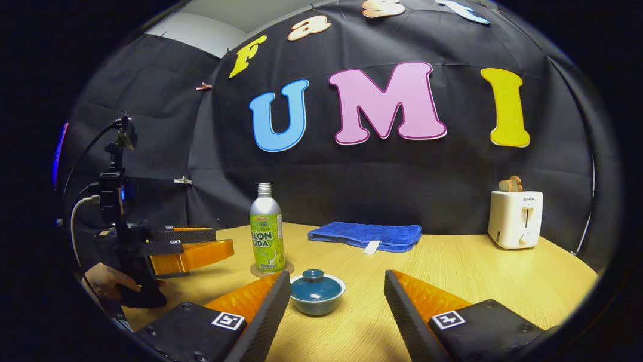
Which one is closer to the lens, the lidded teacup at (316, 293) or the spot at pixel (427, 271), in this image?

the lidded teacup at (316, 293)

Which of the spot at pixel (329, 334) and the blue cloth at (366, 235) is the camera farther from?

the blue cloth at (366, 235)

nearer the camera? the spot at pixel (339, 252) or the spot at pixel (249, 104)

the spot at pixel (339, 252)

Find the depth of the spot at pixel (250, 100). Say it as you would aloud.

thirty-six inches

what depth is the spot at pixel (345, 46) at
Say it as you would aloud.

twenty-four inches

I want to know how far the spot at pixel (245, 266) is from the camera. Say it as you would aloud.

fifteen inches

